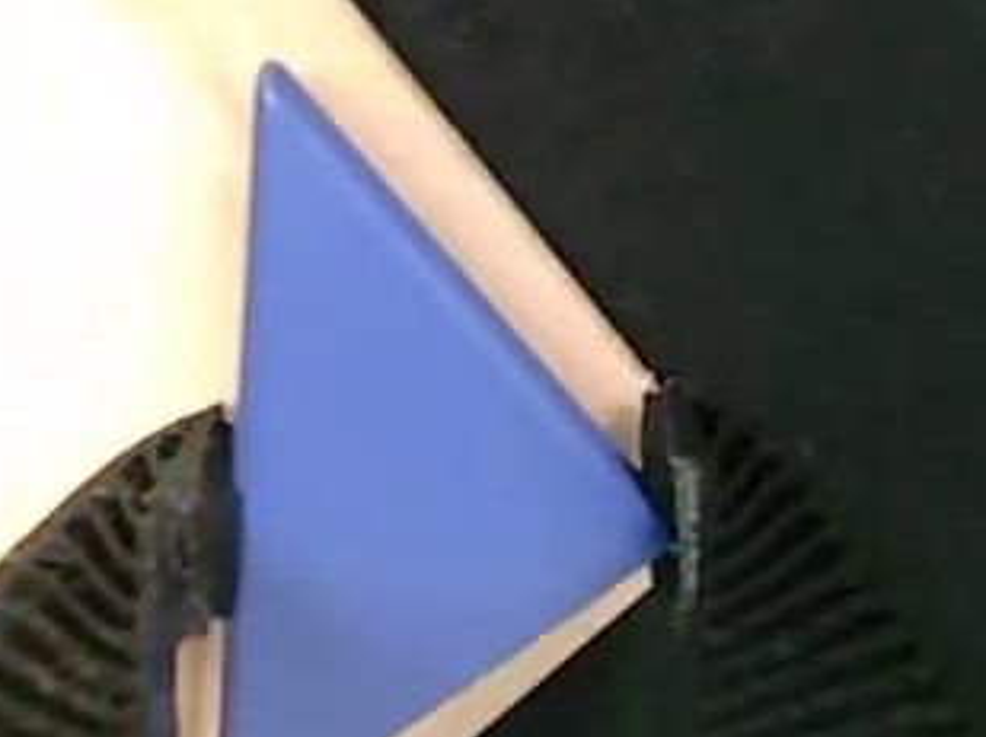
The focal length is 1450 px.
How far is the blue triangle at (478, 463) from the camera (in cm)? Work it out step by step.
Actual size: about 3.4 cm
Edges: (234, 452), (629, 471)
Size in pixels = sqrt((629 - 234)^2 + (471 - 452)^2) = 395 px
Distance from the camera = focal length * actual size / size in pixels = 1450 * 3.4 / 395 = 12.5 cm
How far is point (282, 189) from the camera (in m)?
0.117
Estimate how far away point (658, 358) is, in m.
0.143
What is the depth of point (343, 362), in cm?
12.1
